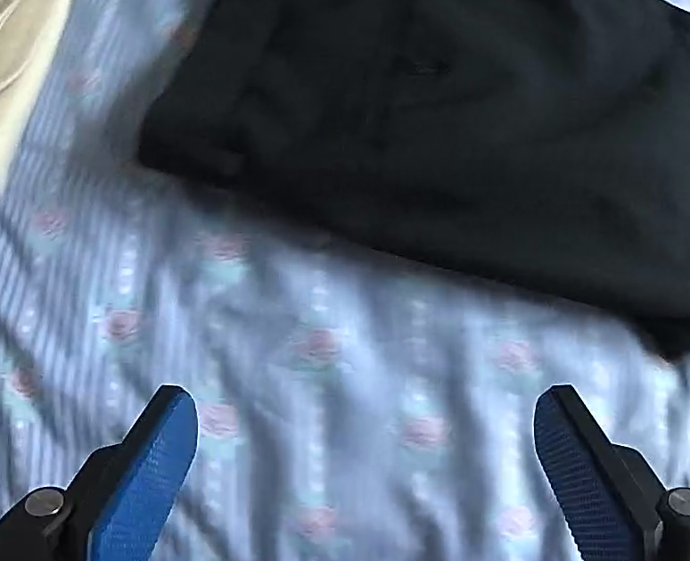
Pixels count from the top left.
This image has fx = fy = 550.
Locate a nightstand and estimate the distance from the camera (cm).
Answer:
There isn't a nightstand in this view.
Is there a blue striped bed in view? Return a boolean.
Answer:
true
